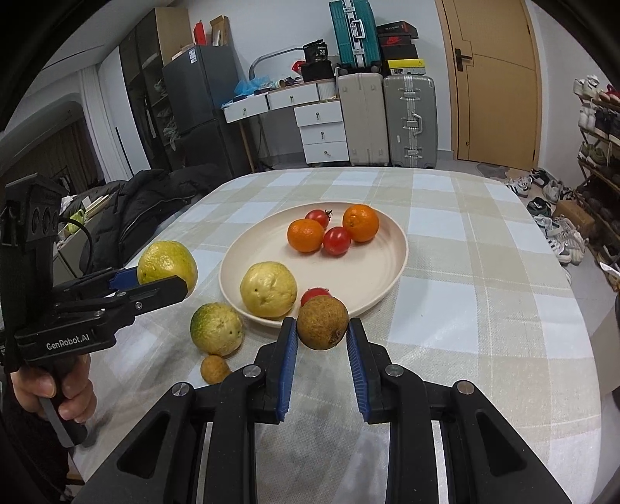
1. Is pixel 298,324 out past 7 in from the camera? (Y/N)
N
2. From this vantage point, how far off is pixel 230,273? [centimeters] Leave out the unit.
24.1
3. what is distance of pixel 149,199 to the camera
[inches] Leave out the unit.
25.2
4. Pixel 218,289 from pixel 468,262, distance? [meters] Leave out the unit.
0.281
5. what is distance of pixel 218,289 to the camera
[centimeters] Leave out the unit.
25.5
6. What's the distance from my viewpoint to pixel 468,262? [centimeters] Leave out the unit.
22.2
